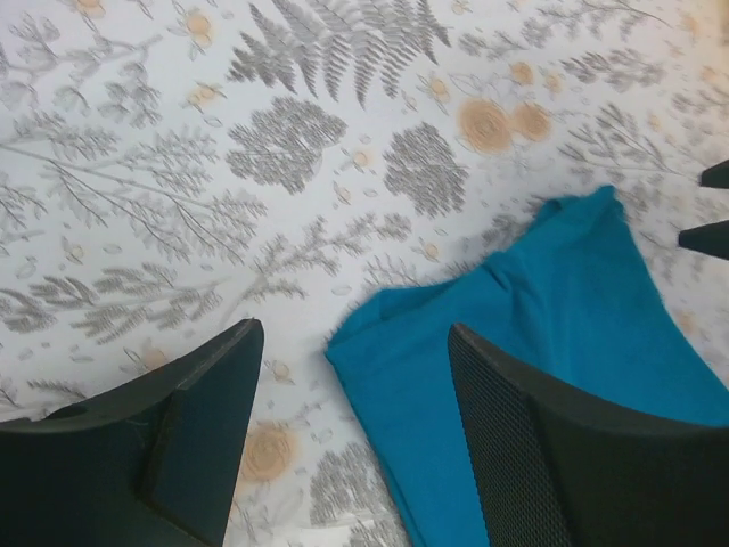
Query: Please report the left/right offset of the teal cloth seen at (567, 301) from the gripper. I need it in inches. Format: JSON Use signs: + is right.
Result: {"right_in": 5.3}
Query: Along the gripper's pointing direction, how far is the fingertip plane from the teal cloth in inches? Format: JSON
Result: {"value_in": 3.4}
